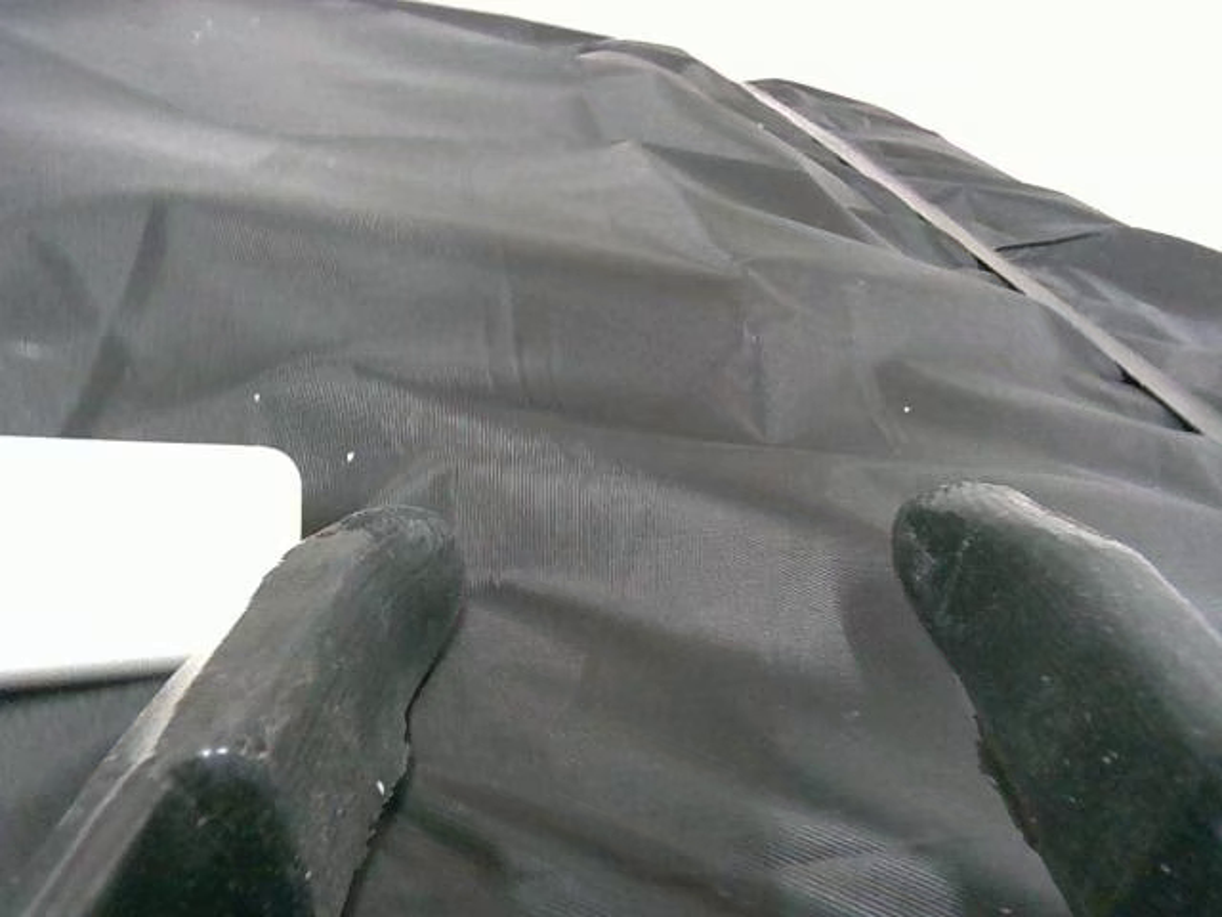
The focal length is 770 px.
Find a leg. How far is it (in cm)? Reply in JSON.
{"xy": [134, 553], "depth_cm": 9.2}
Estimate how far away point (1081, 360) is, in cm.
20.3
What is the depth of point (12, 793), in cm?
8.3
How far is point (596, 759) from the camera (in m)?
0.095
